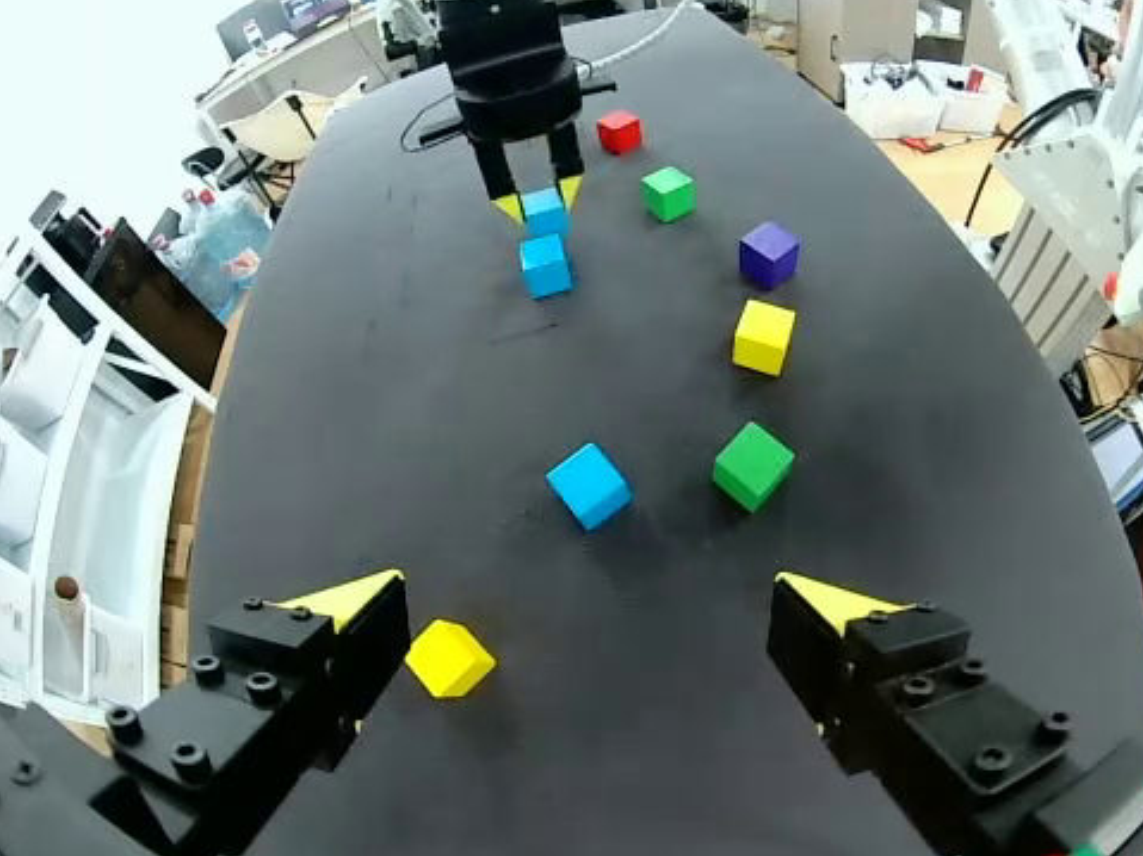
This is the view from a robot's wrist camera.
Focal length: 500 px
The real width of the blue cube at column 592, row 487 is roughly 1.2 inches.
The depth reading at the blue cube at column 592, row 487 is 10.0 inches.
